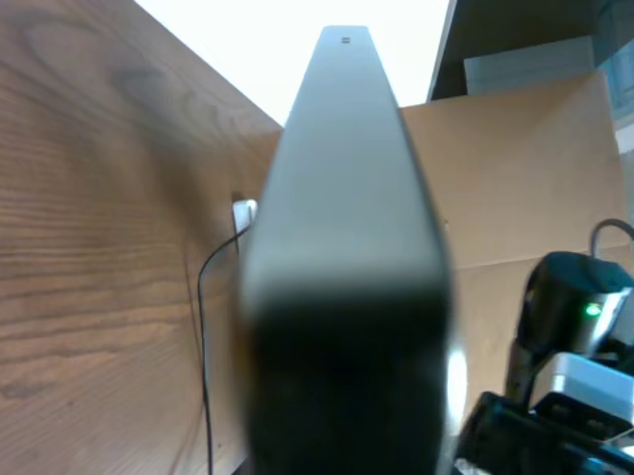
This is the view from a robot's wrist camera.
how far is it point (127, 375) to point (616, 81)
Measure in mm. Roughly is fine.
Around 3769 millimetres.
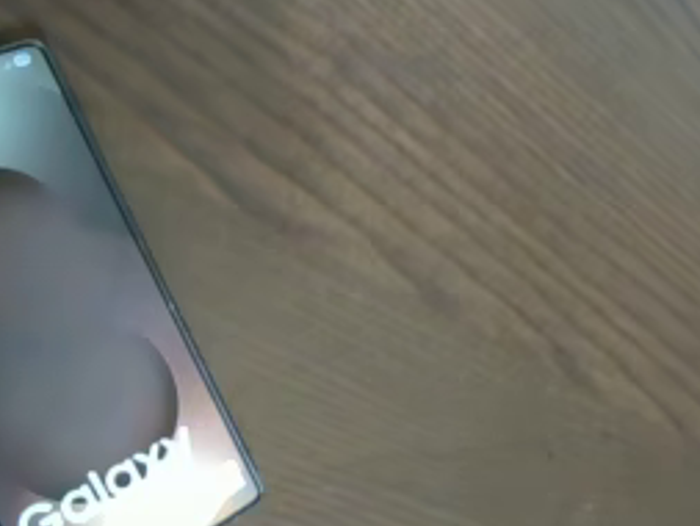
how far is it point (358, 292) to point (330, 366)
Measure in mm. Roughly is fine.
Around 31 millimetres.
